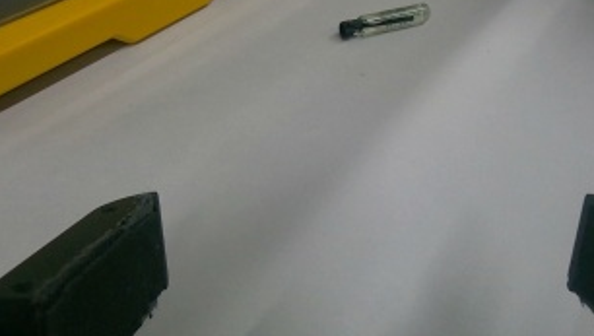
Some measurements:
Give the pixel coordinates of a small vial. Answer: x=385, y=20
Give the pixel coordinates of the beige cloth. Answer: beige cloth not visible
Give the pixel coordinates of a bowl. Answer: not in view
